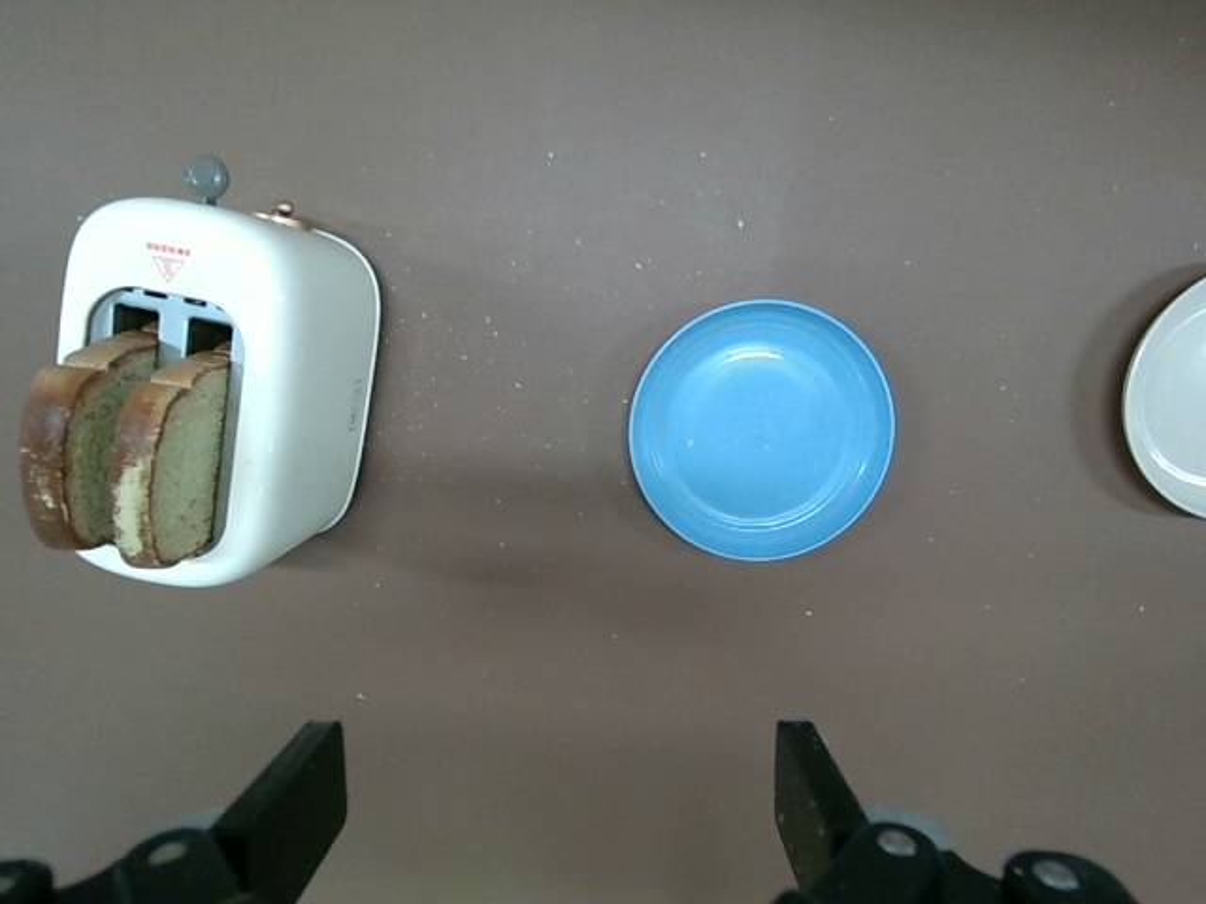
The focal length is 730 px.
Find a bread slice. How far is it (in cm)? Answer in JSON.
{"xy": [72, 405], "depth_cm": 34.3}
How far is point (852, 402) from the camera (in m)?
0.56
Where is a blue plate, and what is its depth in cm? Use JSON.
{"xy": [764, 422], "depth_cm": 56.4}
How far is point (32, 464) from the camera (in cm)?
34.0
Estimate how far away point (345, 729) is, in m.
0.62
